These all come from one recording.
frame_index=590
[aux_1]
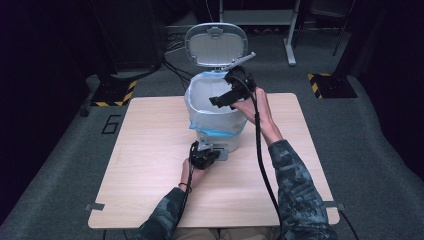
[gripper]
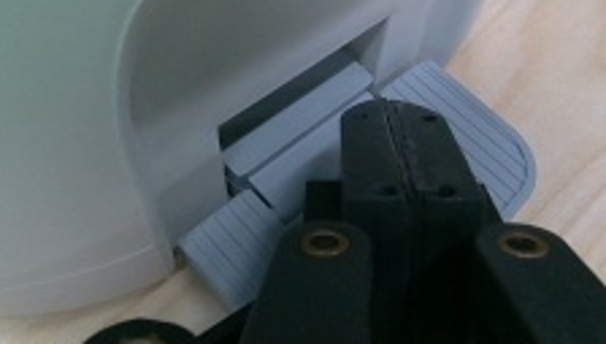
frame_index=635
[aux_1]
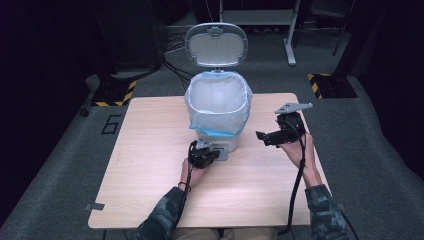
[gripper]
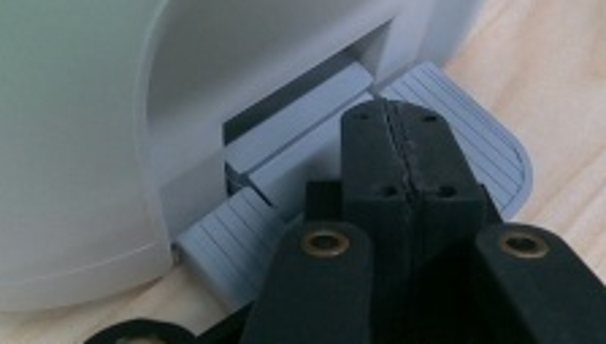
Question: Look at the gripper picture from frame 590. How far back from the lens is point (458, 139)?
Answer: 12.1 centimeters

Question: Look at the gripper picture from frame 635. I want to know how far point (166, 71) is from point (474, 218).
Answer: 4.4 centimeters

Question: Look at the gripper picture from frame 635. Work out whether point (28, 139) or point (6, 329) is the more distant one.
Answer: point (6, 329)

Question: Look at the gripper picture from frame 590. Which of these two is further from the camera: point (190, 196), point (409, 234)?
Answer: point (190, 196)

